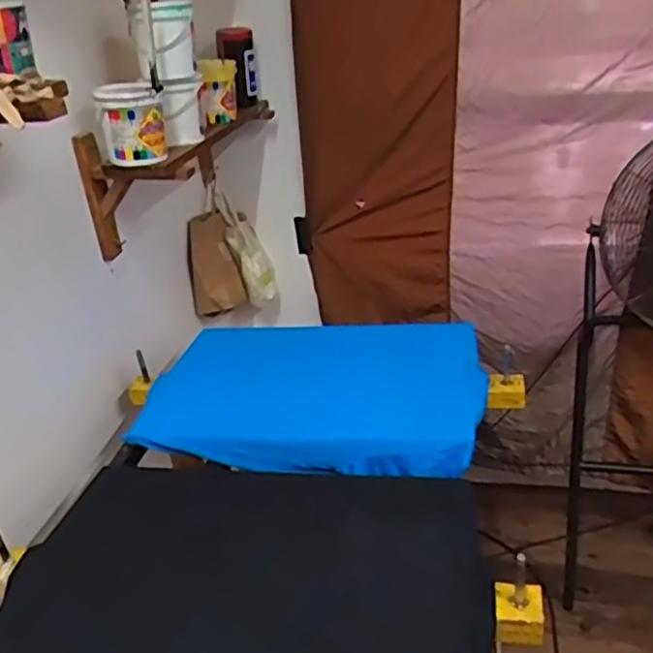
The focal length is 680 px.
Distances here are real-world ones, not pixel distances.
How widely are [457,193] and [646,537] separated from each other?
113.2 centimetres

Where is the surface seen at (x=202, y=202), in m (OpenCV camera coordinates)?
(-0.338, -0.336, 1.850)

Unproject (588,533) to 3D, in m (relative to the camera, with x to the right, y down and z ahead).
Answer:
(0.752, 0.593, 1.953)

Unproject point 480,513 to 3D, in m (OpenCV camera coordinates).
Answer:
(0.456, 0.553, 2.019)

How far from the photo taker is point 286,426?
48.46 inches

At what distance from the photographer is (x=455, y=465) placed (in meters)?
1.083

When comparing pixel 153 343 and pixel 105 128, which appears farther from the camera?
pixel 153 343

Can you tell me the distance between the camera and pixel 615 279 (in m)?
1.609

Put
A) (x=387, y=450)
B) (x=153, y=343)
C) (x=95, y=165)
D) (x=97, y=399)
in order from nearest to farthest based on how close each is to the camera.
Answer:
(x=387, y=450)
(x=95, y=165)
(x=97, y=399)
(x=153, y=343)

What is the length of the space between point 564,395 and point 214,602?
1.108 m

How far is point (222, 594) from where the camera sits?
3.272 feet

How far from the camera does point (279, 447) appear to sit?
1.200 m

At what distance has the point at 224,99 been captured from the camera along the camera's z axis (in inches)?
58.77

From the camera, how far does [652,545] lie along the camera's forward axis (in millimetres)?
1927

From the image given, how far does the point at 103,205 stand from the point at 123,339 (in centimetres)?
31.5

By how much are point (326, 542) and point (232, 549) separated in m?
0.140

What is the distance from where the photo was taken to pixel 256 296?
1.993m

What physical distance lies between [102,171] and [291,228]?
731 mm

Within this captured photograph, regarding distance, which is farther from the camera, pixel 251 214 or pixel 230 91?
pixel 251 214

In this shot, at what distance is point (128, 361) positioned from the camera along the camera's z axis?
60.75 inches

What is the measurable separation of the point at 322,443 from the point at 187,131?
0.685 m

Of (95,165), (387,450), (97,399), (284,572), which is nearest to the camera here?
(284,572)

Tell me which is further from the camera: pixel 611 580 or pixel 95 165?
pixel 611 580
